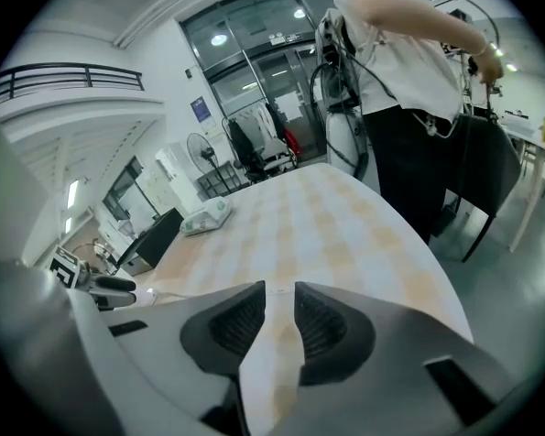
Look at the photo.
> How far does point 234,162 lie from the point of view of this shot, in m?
2.745 m from the camera.
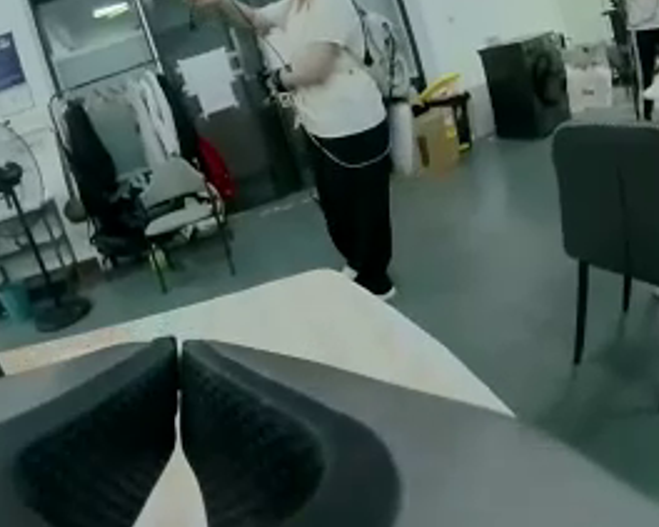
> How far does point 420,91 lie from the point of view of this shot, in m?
4.002 m from the camera.
